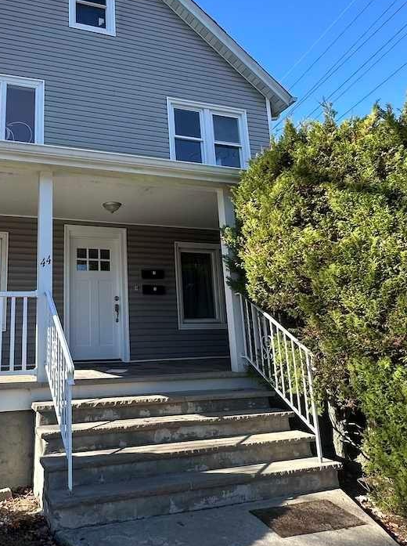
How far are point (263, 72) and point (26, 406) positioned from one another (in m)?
8.62

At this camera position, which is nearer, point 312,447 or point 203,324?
point 312,447

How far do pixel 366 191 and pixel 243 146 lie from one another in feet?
19.3

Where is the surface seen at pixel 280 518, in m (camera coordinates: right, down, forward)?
(0.57, 1.96, 4.15)

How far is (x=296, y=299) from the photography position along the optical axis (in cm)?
505

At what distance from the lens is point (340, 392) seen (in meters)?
4.77

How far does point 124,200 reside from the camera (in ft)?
23.8

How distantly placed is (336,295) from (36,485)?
3.33 metres

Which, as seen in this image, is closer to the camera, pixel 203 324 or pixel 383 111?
pixel 383 111

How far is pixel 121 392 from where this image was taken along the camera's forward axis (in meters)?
5.53

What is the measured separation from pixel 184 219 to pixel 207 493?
518cm

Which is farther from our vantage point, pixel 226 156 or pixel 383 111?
pixel 226 156

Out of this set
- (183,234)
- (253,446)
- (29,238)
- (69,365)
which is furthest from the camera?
(183,234)

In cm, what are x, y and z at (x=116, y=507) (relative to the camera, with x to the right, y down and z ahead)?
(-73, 185, 385)

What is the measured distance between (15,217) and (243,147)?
4966mm

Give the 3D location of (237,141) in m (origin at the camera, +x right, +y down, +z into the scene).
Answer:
(0.65, -2.82, 10.06)

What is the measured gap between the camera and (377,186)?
14.8ft

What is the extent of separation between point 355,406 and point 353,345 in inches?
25.6

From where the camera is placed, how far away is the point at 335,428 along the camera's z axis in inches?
201

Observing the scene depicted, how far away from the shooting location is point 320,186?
492 centimetres

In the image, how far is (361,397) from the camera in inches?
172

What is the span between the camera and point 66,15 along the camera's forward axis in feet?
28.0

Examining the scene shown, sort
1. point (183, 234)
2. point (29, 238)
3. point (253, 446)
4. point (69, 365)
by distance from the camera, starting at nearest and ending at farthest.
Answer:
point (69, 365) → point (253, 446) → point (29, 238) → point (183, 234)
